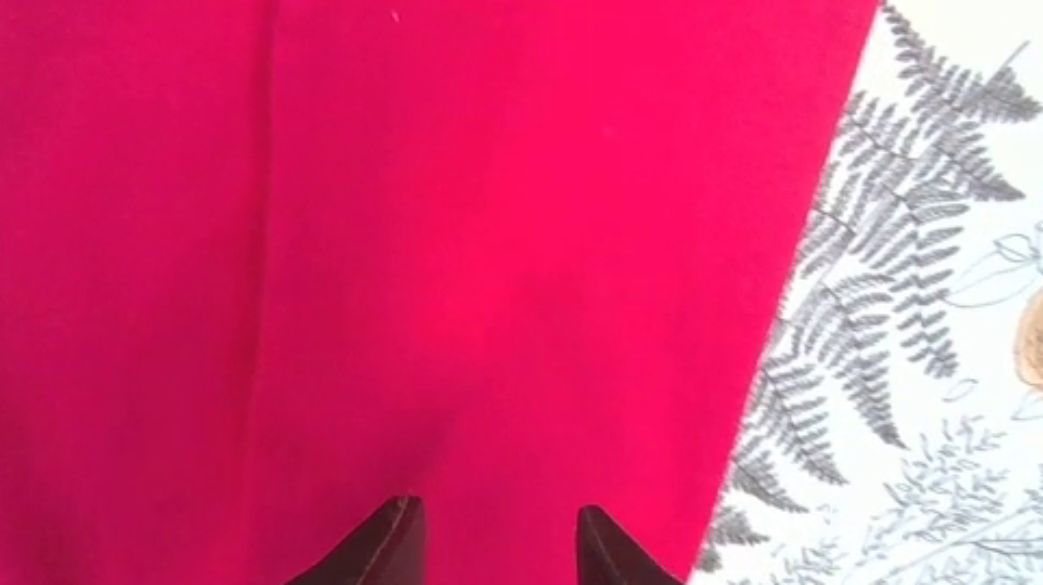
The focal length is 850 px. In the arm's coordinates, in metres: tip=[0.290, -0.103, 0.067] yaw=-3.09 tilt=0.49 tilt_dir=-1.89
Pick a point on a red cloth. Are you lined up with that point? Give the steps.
Red cloth: at (254, 215)
Where the gripper would land: (456, 410)
Offset right in the picture ~ -0.039 m
Offset up in the picture ~ 0.045 m
Picture right, in the arm's axes = (cos(yaw), sin(yaw)) = (cos(-3.09), sin(-3.09)) = (-0.999, -0.052)
Picture up, in the arm's axes = (-sin(yaw), cos(yaw)) = (0.052, -0.999)
Move = offset right * picture right + offset up * picture up = -0.039 * (-0.999, -0.052) + 0.045 * (0.052, -0.999) = (0.041, -0.043) m
New position = tip + move = (0.290, -0.103) + (0.041, -0.043) = (0.331, -0.146) m
Distance to move = sqrt(0.041**2 + (-0.043)**2) = 0.059 m
Lined up (within 0.02 m)? 0.059 >= 0.02, so no
